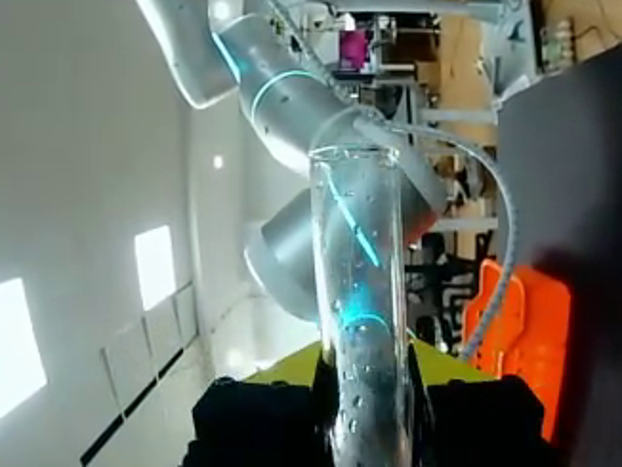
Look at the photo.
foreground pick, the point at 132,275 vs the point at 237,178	The point at 132,275
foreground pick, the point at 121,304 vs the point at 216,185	The point at 121,304
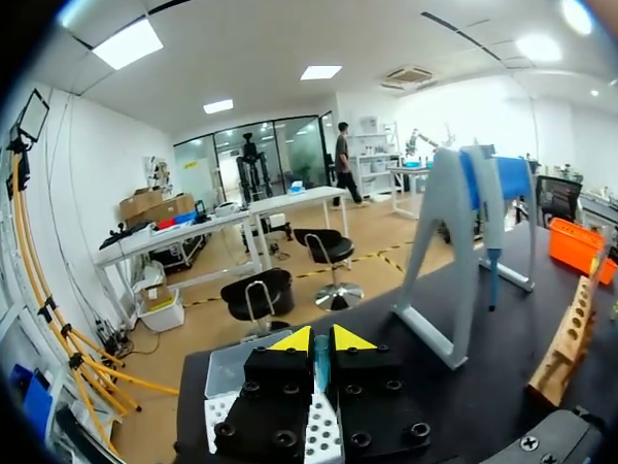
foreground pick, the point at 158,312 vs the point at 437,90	The point at 158,312
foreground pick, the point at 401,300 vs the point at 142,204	The point at 401,300
